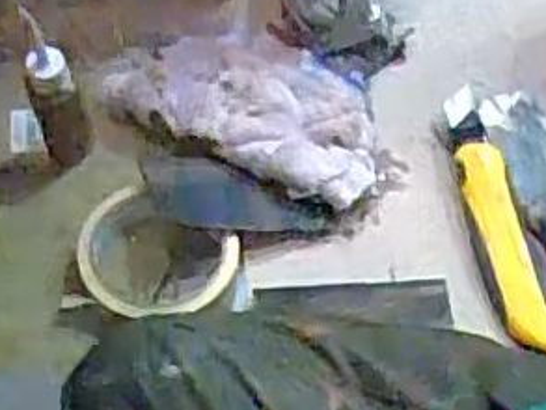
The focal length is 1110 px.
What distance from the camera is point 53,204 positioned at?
708mm

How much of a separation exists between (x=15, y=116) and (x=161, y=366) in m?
0.282

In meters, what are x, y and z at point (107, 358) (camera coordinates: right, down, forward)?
(-0.077, 0.071, 0.509)

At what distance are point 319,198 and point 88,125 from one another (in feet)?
0.519

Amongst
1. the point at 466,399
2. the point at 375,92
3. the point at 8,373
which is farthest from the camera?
the point at 375,92

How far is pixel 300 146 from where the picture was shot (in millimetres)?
681

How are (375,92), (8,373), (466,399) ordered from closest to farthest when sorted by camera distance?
(466,399) < (8,373) < (375,92)

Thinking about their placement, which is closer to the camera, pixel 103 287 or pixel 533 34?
pixel 103 287

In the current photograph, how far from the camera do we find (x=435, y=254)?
0.679 m

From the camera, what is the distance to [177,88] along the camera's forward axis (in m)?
0.720

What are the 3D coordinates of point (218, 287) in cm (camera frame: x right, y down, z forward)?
(-3.3, 5.0, 66.4)

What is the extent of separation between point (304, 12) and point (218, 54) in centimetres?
6.4

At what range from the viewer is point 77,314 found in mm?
658

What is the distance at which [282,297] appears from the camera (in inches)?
26.13

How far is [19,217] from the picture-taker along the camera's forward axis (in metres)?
0.700

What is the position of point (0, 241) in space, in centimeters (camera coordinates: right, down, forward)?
(-17.0, 2.3, 69.2)

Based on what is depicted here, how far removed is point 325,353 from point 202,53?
0.980 ft

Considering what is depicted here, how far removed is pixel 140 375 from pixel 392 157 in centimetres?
28.1

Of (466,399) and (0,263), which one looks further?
(0,263)

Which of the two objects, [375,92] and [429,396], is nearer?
[429,396]

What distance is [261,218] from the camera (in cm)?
68.4

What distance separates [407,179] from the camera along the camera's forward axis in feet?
2.323
